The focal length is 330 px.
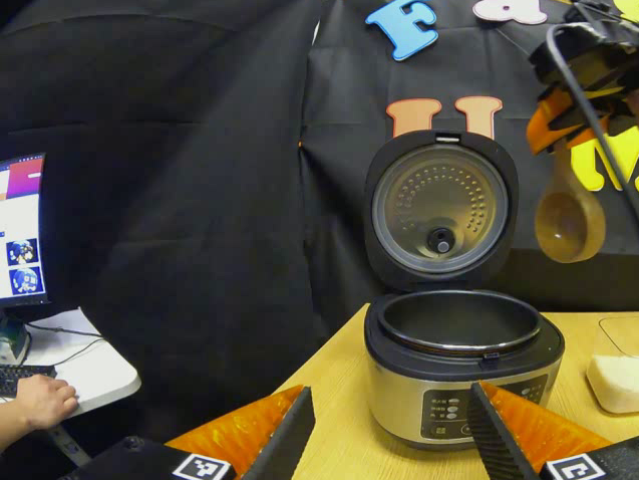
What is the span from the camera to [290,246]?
93.0 cm

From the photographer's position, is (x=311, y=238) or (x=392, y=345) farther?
(x=311, y=238)

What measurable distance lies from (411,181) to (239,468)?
1.293 ft

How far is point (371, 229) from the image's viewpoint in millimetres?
425

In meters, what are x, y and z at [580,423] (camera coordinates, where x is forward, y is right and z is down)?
(0.220, 0.293, 0.252)

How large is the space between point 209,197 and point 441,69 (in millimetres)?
739

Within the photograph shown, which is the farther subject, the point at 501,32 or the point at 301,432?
the point at 501,32

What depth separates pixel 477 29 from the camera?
2.094 ft

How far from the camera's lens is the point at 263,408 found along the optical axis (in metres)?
0.118

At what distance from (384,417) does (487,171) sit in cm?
35.8

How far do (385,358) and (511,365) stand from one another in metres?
0.110

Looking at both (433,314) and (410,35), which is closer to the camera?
(433,314)

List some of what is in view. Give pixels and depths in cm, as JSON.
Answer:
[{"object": "open rice cooker", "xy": [462, 362], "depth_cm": 22.7}]

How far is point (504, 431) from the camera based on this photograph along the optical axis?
0.259 ft

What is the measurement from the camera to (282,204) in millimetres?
915

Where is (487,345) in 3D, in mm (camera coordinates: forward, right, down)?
(231, 140, 104)

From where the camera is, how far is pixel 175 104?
2.335 feet

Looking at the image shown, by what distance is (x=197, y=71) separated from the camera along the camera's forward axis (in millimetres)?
724
